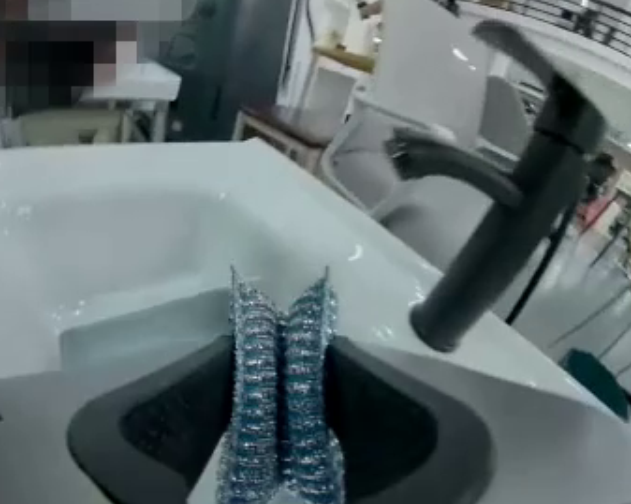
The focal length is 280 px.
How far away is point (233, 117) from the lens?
3.262 ft

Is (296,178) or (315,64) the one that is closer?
(296,178)

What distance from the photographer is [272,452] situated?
80mm

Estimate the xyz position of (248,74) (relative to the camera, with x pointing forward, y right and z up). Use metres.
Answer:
(0.915, -0.251, 0.672)

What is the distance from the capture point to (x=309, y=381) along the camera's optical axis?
9.0 centimetres

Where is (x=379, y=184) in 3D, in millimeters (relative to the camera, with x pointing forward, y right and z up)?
(603, 142, 145)

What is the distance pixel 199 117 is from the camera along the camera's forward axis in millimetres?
960

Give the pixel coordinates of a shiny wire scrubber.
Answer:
[279, 390]

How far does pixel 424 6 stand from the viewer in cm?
54.7

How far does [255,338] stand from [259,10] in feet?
3.649

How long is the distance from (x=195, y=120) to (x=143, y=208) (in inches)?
36.37

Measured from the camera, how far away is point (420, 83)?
622 mm

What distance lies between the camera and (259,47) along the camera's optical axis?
2.853 feet

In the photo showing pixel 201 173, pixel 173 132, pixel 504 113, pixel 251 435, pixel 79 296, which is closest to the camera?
pixel 251 435

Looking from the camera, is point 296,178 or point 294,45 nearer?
point 296,178

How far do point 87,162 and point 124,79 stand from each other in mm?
414

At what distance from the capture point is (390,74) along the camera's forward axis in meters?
0.561

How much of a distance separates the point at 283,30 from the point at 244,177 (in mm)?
975
